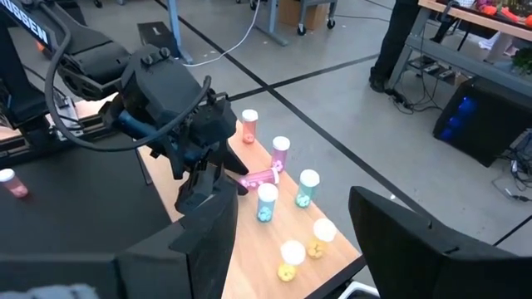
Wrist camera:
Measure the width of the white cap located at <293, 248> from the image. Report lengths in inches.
My estimate is 1.1 in.
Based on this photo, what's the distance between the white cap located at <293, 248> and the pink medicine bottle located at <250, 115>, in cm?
That's roughly 24.6 cm.
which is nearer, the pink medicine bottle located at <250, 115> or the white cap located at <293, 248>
It's the white cap.
